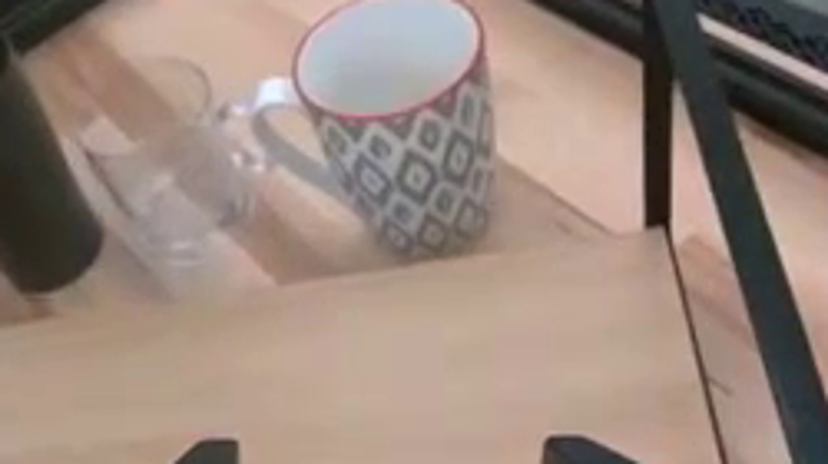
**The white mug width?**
about 105 mm

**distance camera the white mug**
about 470 mm

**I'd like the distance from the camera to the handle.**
about 591 mm

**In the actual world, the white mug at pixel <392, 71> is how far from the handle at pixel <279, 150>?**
about 133 mm

